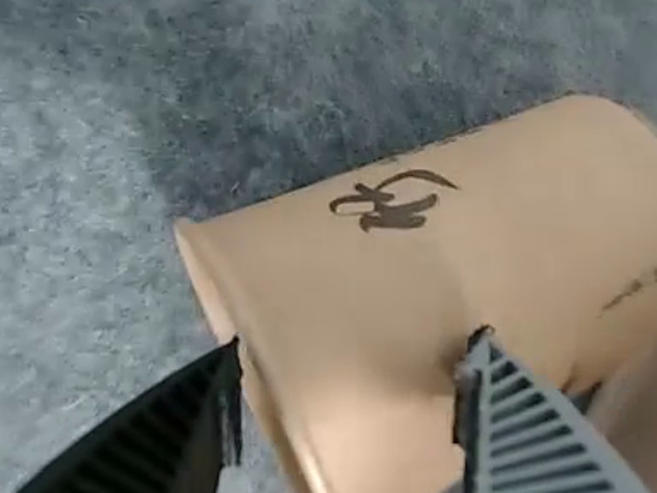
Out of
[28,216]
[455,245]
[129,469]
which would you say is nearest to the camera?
[129,469]

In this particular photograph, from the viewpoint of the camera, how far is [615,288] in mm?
151

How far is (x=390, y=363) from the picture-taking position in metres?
0.129

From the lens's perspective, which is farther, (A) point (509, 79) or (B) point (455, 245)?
(A) point (509, 79)

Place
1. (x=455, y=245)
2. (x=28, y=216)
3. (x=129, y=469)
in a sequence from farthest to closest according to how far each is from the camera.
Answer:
1. (x=28, y=216)
2. (x=455, y=245)
3. (x=129, y=469)

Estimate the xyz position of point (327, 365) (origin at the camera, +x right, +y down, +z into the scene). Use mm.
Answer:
(0, 19, 125)

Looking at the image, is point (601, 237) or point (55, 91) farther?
point (55, 91)

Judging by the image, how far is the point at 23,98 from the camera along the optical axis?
0.170 m

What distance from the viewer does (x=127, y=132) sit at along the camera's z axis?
0.175 m

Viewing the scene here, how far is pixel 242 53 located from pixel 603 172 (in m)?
0.082

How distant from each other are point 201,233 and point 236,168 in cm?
4.6

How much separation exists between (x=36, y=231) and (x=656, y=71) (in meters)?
0.152

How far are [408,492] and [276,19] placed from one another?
107 mm

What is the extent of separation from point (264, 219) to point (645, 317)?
7.9 centimetres

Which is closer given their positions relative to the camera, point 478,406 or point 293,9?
point 478,406

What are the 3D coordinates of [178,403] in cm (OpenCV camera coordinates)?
(-2.3, 2.4, 11.5)

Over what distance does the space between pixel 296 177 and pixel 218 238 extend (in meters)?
0.052

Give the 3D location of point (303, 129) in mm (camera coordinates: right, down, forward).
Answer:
(-6, -27, 181)

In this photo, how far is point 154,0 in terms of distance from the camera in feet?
0.571

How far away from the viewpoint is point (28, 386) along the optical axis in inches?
6.82

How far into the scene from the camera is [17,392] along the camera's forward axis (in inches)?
6.81

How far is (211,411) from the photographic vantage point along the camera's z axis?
0.117 m

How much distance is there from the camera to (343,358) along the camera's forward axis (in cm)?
12.6
